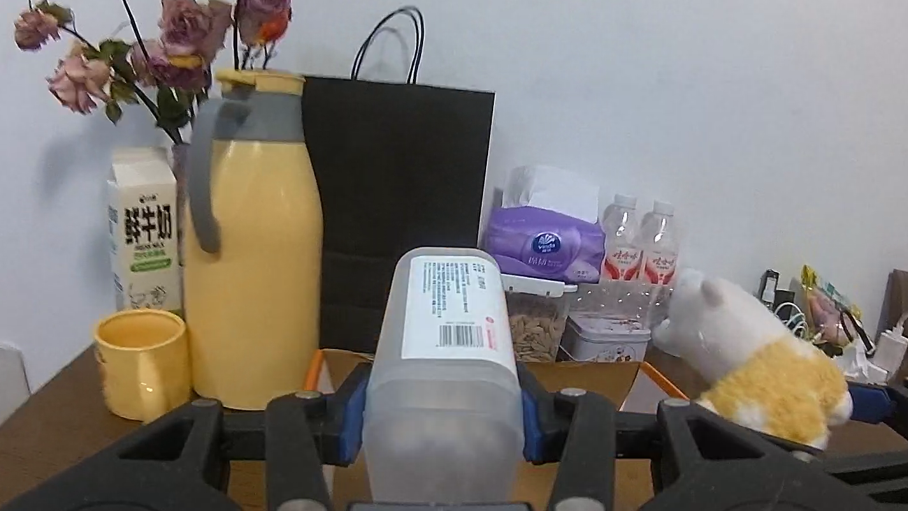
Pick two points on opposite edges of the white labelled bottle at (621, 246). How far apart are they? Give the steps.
True span ≈ 12.2 cm
Endpoints: (620, 279), (623, 194)
Apparent span = sqrt((623 - 620)^2 + (279 - 194)^2) = 85 px
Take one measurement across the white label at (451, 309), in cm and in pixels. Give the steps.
True span ≈ 3.1 cm
Endpoints: (406, 305), (507, 316)
Apparent span = sqrt((507 - 406)^2 + (316 - 305)^2) = 102 px
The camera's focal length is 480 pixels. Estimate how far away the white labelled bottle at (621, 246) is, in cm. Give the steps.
Distance from the camera = focal length * true span / apparent span = 480 * 12.2 / 85 = 68.9 cm
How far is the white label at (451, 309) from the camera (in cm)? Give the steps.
Distance from the camera = focal length * true span / apparent span = 480 * 3.1 / 102 = 14.6 cm
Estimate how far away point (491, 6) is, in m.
0.589
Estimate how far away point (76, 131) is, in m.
0.569
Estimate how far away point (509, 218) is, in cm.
54.8
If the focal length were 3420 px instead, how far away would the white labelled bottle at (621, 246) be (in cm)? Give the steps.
Distance from the camera = focal length * true span / apparent span = 3420 * 12.2 / 85 = 490.9 cm
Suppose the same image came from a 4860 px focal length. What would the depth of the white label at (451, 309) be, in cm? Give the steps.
Distance from the camera = focal length * true span / apparent span = 4860 * 3.1 / 102 = 147.7 cm
